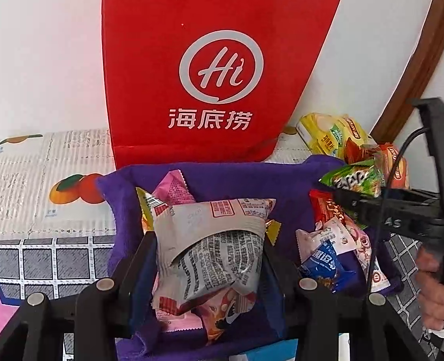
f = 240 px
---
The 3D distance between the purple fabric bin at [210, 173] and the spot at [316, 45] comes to 8 in.
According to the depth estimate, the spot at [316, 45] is 9 in from the camera.
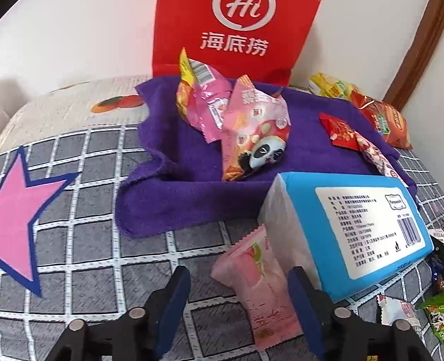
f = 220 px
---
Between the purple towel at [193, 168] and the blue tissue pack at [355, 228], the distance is 6 in.
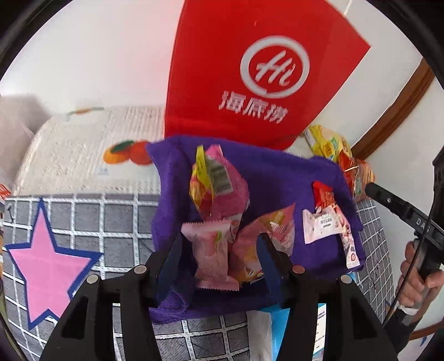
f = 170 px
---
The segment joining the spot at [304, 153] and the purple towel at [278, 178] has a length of 6 in.
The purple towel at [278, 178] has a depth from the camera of 11 in.
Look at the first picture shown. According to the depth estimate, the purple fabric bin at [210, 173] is 12 in from the camera.
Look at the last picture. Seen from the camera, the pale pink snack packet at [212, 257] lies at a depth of 6 in.
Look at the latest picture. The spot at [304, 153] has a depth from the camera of 14 in.
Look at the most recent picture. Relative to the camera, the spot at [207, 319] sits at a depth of 6 in.
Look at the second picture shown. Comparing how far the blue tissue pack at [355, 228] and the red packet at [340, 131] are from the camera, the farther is the red packet.
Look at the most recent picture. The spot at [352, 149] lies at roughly 21 in from the camera.
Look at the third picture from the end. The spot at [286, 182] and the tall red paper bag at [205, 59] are 8 in apart.
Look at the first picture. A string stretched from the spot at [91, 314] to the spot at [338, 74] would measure 21 in.
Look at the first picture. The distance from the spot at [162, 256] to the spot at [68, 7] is 12 in.
